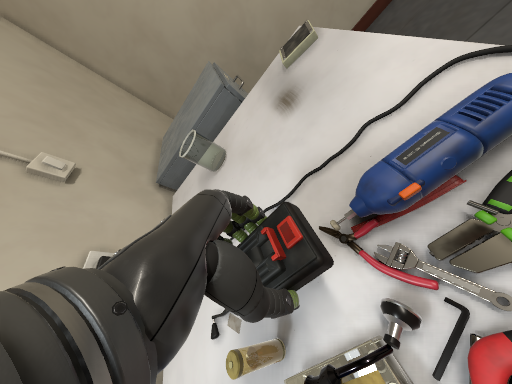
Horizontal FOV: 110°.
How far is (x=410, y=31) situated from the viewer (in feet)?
3.486

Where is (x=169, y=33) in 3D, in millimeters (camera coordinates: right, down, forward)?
(-505, -925, 1050)

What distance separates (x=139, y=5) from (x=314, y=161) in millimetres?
1338

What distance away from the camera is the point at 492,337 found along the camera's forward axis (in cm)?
12.3

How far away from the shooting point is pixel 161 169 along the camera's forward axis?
789mm

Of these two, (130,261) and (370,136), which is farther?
(370,136)

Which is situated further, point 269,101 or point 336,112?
point 269,101

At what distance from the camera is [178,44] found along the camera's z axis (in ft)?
3.585

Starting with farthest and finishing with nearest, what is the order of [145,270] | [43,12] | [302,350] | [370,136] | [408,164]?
1. [43,12]
2. [370,136]
3. [302,350]
4. [408,164]
5. [145,270]

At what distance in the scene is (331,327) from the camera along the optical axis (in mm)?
206

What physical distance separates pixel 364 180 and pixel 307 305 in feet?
0.562

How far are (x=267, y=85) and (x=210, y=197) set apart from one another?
50.5 centimetres

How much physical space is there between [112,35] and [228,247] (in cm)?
148.5

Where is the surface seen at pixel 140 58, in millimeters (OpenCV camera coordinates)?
(-698, -807, 1088)

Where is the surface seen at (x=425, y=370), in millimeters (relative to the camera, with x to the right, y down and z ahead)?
(140, 148, 149)

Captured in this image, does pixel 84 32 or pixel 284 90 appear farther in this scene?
pixel 84 32

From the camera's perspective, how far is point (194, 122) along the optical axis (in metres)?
0.663

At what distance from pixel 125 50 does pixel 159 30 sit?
0.231 m

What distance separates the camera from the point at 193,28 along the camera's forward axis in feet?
3.491

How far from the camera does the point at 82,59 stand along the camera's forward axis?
1.023 metres

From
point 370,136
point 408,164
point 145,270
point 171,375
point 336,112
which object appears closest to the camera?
point 145,270

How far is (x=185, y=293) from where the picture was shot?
70mm

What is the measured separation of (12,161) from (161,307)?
77.9 centimetres
